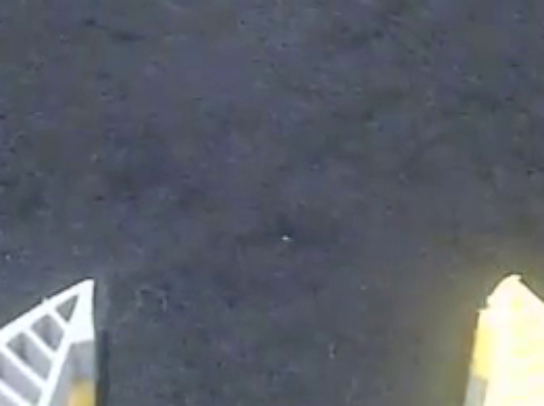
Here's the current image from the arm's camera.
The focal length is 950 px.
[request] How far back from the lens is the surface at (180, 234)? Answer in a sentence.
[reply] The camera is 0.218 m from the surface at (180, 234).
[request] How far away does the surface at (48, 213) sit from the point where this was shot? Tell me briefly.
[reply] Looks like 0.212 m.
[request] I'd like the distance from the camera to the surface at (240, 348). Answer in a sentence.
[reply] The depth is 0.207 m.
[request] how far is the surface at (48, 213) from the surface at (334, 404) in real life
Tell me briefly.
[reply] Close to 0.076 m.
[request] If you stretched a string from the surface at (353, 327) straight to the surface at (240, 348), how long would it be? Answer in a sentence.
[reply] I'd say 0.027 m.
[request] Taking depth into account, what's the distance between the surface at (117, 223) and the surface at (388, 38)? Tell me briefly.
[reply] approx 0.101 m
